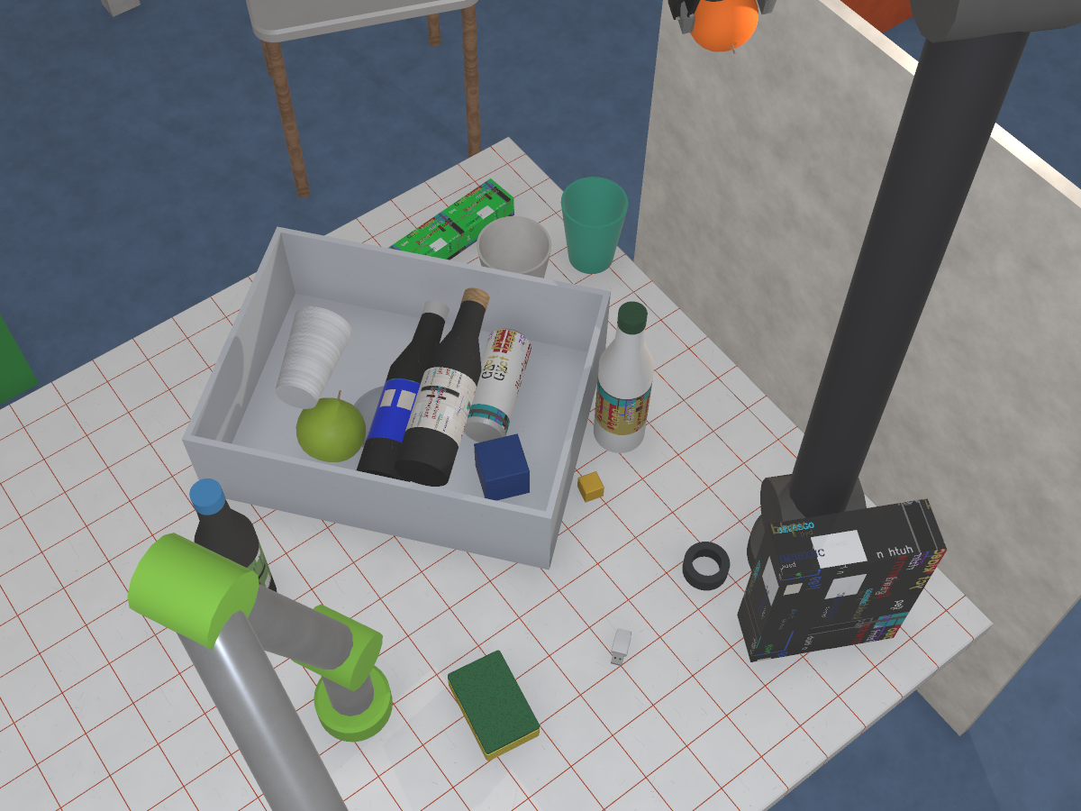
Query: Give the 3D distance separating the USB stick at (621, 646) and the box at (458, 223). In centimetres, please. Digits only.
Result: 59
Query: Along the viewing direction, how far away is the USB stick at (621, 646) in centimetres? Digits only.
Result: 139
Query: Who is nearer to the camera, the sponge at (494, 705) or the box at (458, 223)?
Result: sponge
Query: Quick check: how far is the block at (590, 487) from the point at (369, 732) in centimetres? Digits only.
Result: 36
